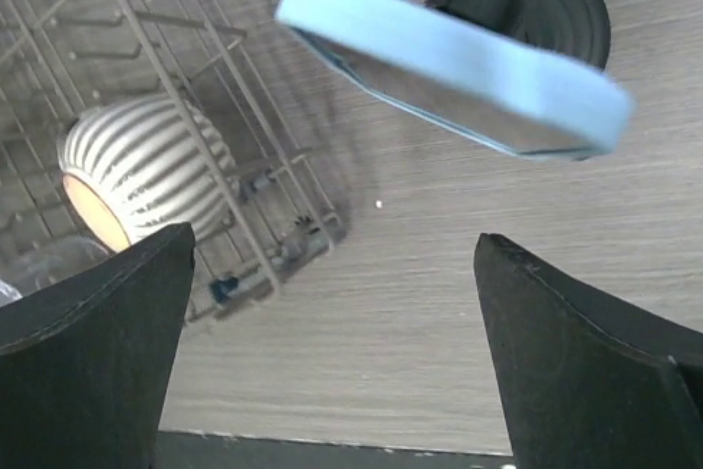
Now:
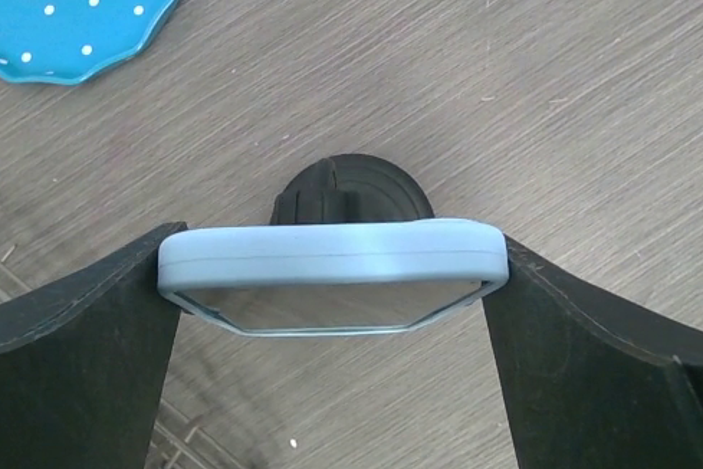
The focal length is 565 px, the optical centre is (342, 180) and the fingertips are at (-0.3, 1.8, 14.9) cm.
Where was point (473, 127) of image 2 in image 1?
out of view
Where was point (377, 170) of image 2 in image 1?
out of view
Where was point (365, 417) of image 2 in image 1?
[450, 212]
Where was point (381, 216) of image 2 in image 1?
[551, 33]
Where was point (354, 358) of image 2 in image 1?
[463, 159]
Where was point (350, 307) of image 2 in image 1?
[467, 111]
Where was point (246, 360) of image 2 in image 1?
[365, 117]
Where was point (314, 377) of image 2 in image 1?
[419, 158]
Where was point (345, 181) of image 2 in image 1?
out of view
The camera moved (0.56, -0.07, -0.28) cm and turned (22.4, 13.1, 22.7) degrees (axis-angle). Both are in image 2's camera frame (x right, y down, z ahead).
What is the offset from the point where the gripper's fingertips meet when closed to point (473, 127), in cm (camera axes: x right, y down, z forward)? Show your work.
In image 1: out of view, so can't triangulate
Depth by eye ≈ 38.9 cm
Right of the camera = (x - centre x) × depth / focal length = (473 - 342) × 38.9 / 565 = 9.0 cm
Down from the camera = (y - centre y) × depth / focal length = (127 - 180) × 38.9 / 565 = -3.6 cm
Offset = (right, down, depth) - fingertips = (9.0, -3.6, 38.9) - (-0.3, 1.8, 14.9) = (9.3, -5.4, 24.0) cm
Is that point where the fingertips would close? no
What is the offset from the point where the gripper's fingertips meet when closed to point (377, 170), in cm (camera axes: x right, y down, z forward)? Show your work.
In image 1: out of view, so can't triangulate
Depth by eye ≈ 38.2 cm
Right of the camera = (x - centre x) × depth / focal length = (377 - 342) × 38.2 / 565 = 2.4 cm
Down from the camera = (y - centre y) × depth / focal length = (170 - 180) × 38.2 / 565 = -0.7 cm
Offset = (right, down, depth) - fingertips = (2.4, -0.7, 38.2) - (-0.3, 1.8, 14.9) = (2.7, -2.5, 23.3) cm
Is that point where the fingertips would close? no
